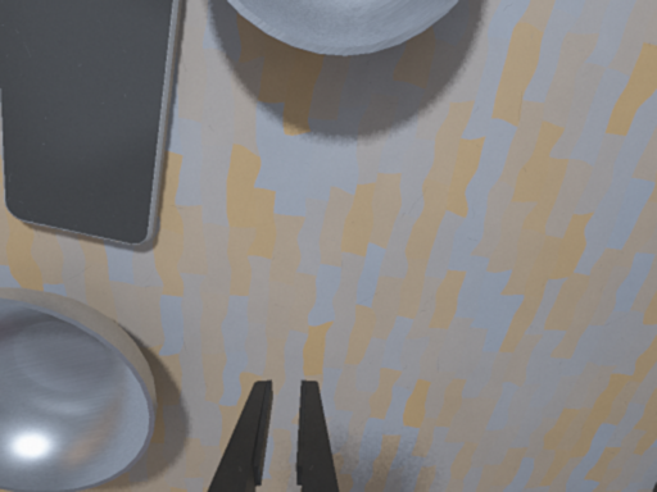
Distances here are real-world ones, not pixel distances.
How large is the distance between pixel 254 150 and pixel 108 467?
0.222 m

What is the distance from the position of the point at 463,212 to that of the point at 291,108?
0.383 ft

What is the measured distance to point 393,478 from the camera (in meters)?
0.329

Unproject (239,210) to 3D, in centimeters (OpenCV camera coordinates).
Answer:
(-5.2, -2.0, 22.5)

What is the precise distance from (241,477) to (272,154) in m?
0.163

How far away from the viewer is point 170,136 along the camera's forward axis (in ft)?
0.677

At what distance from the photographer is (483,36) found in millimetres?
196

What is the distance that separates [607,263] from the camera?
0.254 meters

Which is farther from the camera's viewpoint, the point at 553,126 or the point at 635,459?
the point at 635,459

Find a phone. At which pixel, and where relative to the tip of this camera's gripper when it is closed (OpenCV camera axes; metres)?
[86, 113], offset (-0.106, -0.109, 0.072)

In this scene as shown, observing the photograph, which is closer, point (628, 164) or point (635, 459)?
point (628, 164)

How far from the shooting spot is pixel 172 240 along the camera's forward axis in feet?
0.756

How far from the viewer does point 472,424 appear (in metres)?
0.308

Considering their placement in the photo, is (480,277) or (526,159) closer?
(526,159)

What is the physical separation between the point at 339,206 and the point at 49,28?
0.529 feet

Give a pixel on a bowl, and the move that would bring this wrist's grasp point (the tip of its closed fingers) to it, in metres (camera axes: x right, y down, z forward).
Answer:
[68, 395], offset (-0.166, 0.059, 0.148)

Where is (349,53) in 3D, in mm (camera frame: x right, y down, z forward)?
(9, -79, 160)

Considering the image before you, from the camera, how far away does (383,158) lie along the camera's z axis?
0.218m

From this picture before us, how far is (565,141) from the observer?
0.220m
